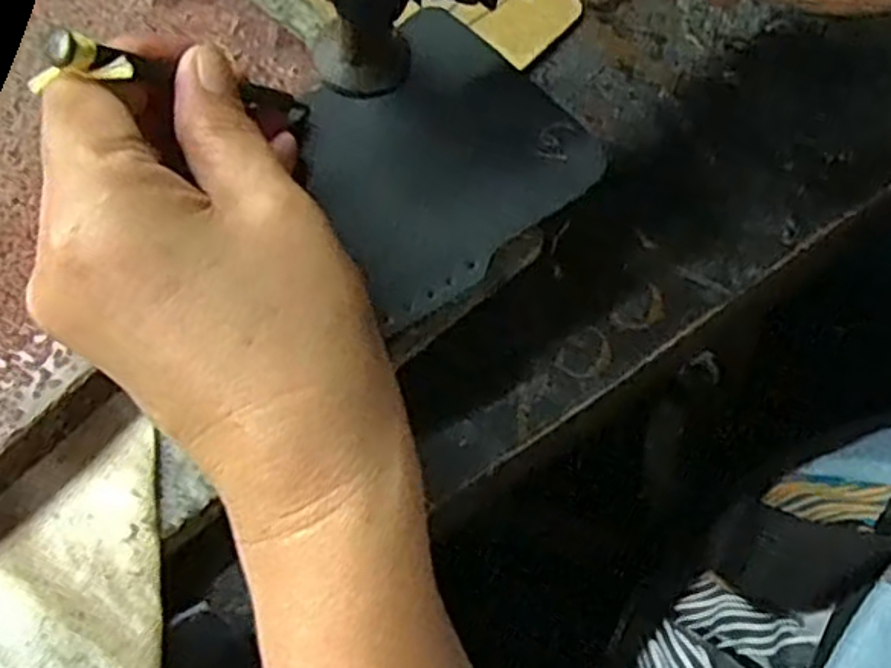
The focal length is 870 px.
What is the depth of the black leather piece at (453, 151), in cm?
26.7
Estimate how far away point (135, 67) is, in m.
0.225
